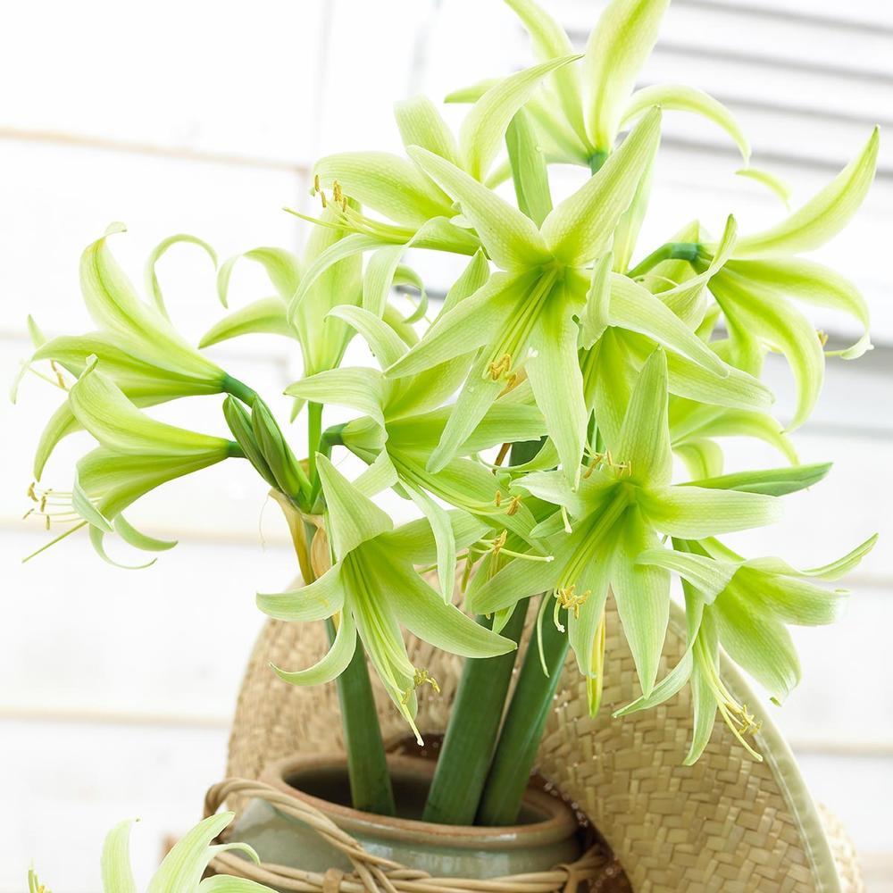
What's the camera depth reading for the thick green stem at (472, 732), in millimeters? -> 740
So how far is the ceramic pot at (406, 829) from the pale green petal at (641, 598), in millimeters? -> 162
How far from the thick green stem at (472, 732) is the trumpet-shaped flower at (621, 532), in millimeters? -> 138
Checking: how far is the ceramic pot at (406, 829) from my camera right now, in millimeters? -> 724
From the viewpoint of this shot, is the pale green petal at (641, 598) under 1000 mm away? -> Yes.
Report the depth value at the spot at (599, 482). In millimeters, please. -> 635
